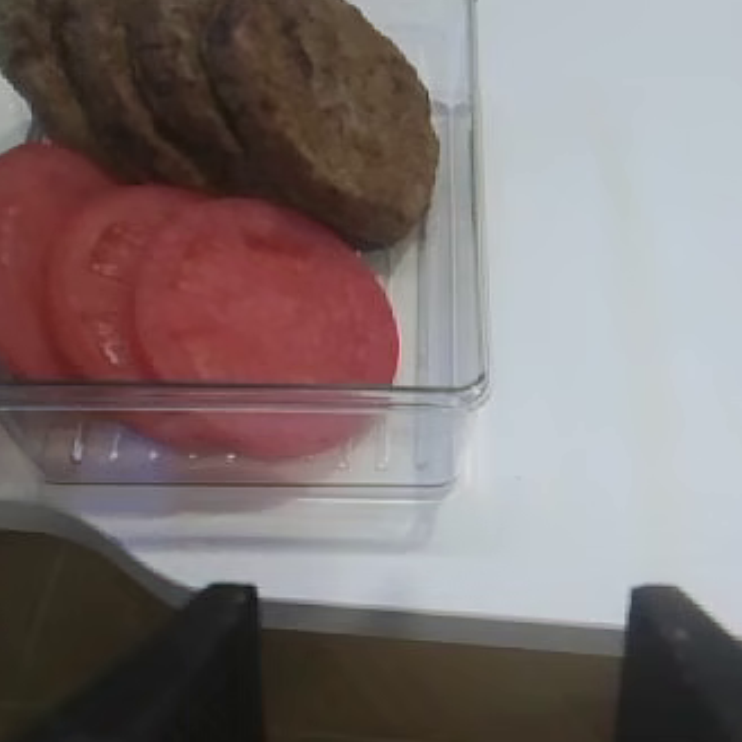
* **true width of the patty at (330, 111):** 8.2 cm
